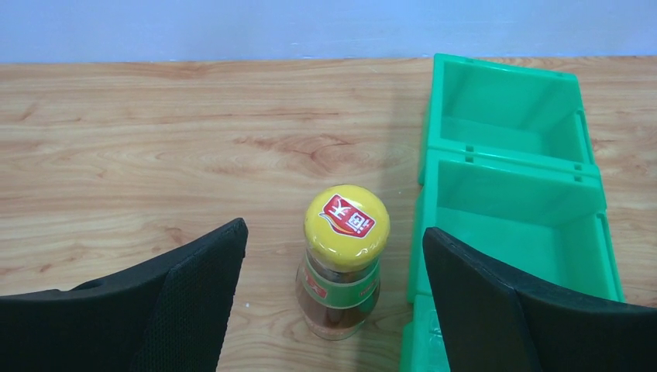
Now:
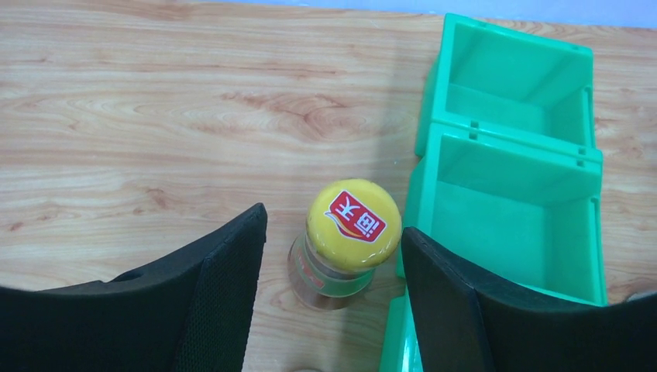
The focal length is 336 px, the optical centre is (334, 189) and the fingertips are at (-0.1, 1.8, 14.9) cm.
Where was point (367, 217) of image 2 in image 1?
[357, 216]
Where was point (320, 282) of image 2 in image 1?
[323, 290]
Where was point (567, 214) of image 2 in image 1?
[576, 232]
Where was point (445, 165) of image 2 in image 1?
[447, 190]
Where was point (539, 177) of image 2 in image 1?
[540, 195]
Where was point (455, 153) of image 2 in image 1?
[455, 177]
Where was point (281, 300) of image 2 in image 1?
[293, 331]
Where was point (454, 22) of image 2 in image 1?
[442, 61]
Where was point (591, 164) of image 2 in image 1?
[589, 179]
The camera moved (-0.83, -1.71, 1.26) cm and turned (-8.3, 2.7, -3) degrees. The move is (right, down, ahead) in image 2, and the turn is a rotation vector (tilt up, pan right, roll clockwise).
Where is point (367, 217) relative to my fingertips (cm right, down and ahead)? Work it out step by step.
In image 1: (357, 216)
Lens distortion: small
With the camera's turn undone = (357, 216) rotated by (8.3, -2.7, 3) degrees = (341, 168)
Shift in y = 168 - 217 = -49 px
Pixels from centre = 168 - 189 = -21 px
Depth = (focal length · move down - pixels from centre · move ahead) / shift = (336 · (-1.71) - (-21) · 1.26) / (-49) = (-574.56 - (-26.46)) / (-49) = -548.1 / (-49) = 11.2 cm
Right of the camera = (x - centre x) · depth / focal length = (367 - 334) · 11.2 / 336 = 1.1 cm
Down from the camera = (y - centre y) · depth / focal length = (217 - 189) · 11.2 / 336 = 0.9 cm
From the fingertips = (right, down, depth) - fingertips = (1.1, 0.9, 11.2) - (-0.1, 1.8, 14.9) = (1.2, -0.9, -3.7) cm
Between the fingers? no
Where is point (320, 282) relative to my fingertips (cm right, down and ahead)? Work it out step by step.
In image 1: (323, 290)
Lens distortion: small
With the camera's turn undone = (323, 290) rotated by (8.3, -2.7, 3) degrees = (304, 238)
Shift in y = 238 - 282 = -44 px
Pixels from centre = 238 - 189 = 49 px
Depth = (focal length · move down - pixels from centre · move ahead) / shift = (336 · (-1.71) - 49 · 1.26) / (-44) = (-574.56 - 61.74) / (-44) = -636.3 / (-44) = 14.5 cm
Right of the camera = (x - centre x) · depth / focal length = (320 - 334) · 14.5 / 336 = -0.6 cm
Down from the camera = (y - centre y) · depth / focal length = (282 - 189) · 14.5 / 336 = 4.0 cm
From the fingertips = (right, down, depth) - fingertips = (-0.6, 4.0, 14.5) - (-0.1, 1.8, 14.9) = (-0.5, 2.2, -0.4) cm
Between the fingers? maybe
